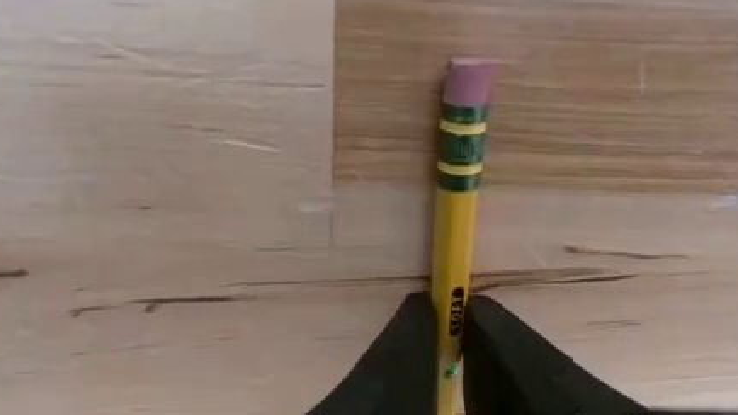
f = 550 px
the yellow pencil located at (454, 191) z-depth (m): 0.08
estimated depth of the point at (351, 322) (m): 0.10
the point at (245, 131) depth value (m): 0.08
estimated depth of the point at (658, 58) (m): 0.08
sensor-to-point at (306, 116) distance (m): 0.08
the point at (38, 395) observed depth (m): 0.10
